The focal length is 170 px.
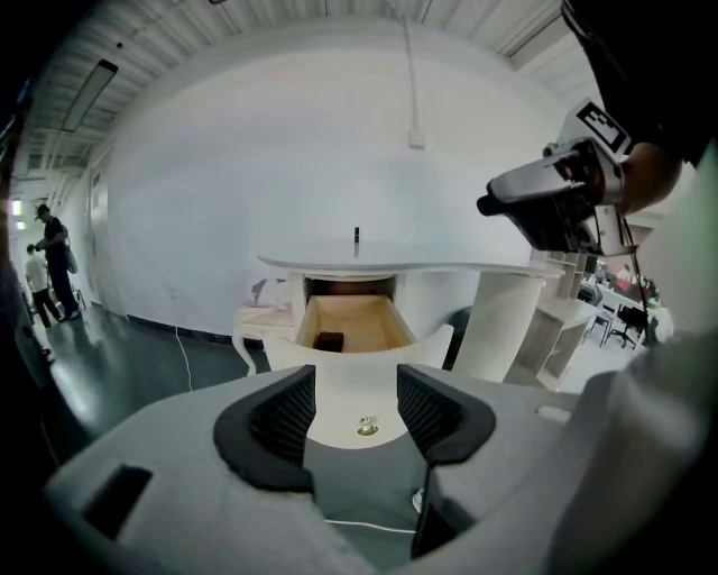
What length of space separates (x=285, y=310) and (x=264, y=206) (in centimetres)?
58.8

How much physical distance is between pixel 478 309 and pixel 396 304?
19.70 inches

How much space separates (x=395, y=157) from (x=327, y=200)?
0.435 m

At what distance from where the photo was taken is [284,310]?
2.553ft

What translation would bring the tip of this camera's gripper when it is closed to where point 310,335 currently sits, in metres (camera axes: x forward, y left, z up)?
(0.262, 0.119, -0.063)

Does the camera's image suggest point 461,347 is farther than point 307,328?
Yes

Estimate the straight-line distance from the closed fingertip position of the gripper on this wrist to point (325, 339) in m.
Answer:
0.344

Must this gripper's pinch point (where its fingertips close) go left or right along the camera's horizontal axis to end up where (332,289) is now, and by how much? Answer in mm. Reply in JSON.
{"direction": "left", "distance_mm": 89}

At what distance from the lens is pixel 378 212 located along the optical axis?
854mm

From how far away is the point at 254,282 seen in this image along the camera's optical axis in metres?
0.868

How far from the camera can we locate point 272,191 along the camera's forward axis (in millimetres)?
798

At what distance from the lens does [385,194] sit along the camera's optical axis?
0.827 metres

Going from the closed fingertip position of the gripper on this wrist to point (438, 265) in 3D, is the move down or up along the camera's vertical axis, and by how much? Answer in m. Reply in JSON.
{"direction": "up", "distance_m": 0.098}

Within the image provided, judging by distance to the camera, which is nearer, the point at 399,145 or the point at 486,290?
the point at 486,290

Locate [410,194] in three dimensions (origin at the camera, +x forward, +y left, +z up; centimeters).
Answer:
(82.9, -27.7, 48.5)

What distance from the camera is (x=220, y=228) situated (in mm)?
837

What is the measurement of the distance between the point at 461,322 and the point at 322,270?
41.06 inches

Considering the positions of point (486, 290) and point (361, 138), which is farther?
point (361, 138)

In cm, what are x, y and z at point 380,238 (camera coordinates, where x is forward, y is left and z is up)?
(89.4, -12.1, 25.0)

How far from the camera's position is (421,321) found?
104.2 cm

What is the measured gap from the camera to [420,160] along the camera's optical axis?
0.772 m

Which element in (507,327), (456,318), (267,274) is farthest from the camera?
(456,318)

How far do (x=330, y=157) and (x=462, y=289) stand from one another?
109.7cm

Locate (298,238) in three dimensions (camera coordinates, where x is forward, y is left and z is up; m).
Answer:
(0.880, 0.326, 0.253)

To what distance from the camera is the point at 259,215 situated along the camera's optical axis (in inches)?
32.75

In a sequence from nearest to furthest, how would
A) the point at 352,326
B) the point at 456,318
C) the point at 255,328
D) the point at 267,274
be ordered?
the point at 352,326, the point at 255,328, the point at 267,274, the point at 456,318

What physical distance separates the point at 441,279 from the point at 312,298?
0.807 metres
